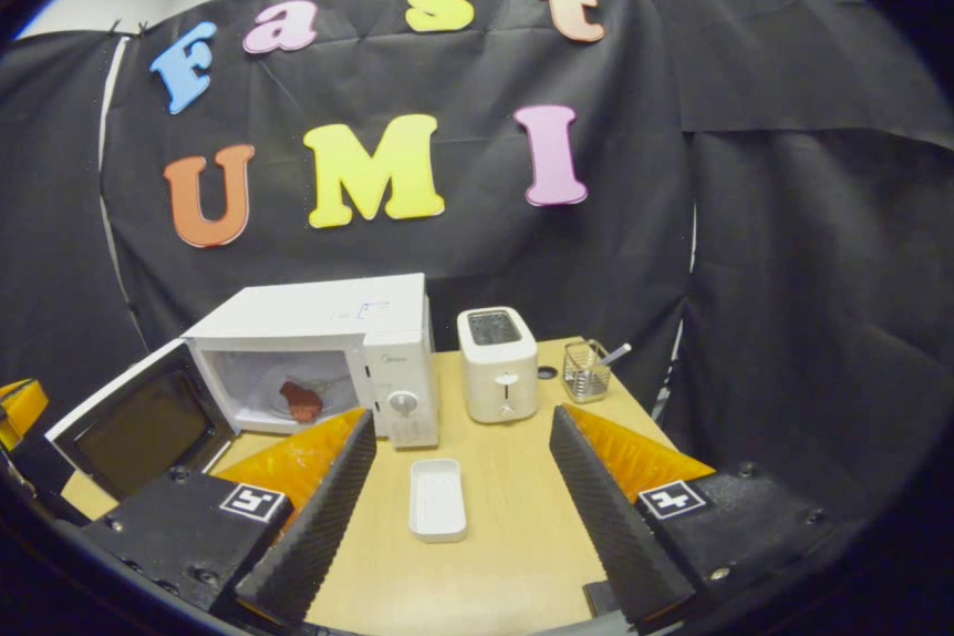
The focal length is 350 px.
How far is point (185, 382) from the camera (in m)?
0.427
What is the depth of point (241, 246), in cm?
88.1
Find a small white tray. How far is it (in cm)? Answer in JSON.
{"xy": [437, 498], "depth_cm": 40.6}
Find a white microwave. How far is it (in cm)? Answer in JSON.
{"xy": [324, 339], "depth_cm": 46.8}
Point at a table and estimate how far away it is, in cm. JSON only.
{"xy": [511, 533], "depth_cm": 33.8}
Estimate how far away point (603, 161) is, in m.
0.871
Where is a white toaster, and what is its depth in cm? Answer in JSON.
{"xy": [497, 363], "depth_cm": 54.0}
